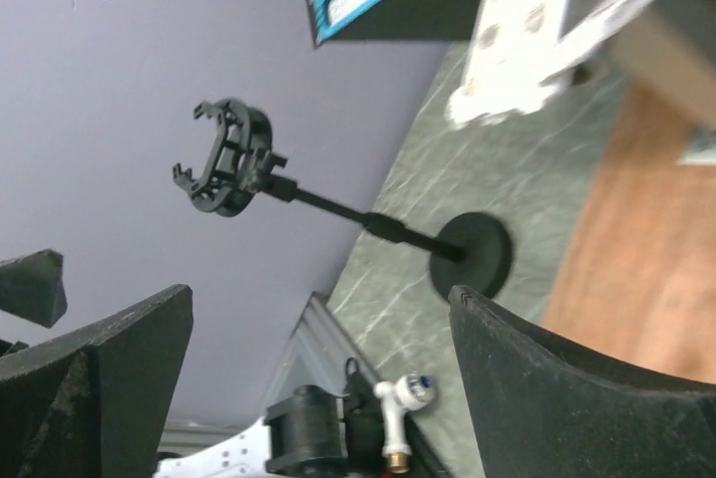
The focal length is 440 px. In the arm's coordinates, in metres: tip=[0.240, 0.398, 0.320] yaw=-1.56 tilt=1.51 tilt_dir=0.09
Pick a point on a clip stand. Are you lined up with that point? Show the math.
Clip stand: pixel (470, 248)
Where the gripper would land, going straight down: (689, 407)
Gap right in the image ≈ -0.133 m
Gap up in the image ≈ 0.192 m
Image right, in the arm's axes = (cos(yaw), sin(yaw)) = (cos(-1.56), sin(-1.56)) = (0.011, -1.000)
Image up, in the arm's axes = (-sin(yaw), cos(yaw)) = (1.000, 0.011)
Move = gap right × image right + gap up × image up = -0.133 × (0.011, -1.000) + 0.192 × (1.000, 0.011) = (0.191, 0.135) m
Goal = tip + move = (0.240, 0.398) + (0.191, 0.135) = (0.431, 0.533) m
Distance to move = √(0.191² + 0.135²) = 0.234 m
Lined up (within 0.02 m)? 0.234 ≥ 0.02, so no
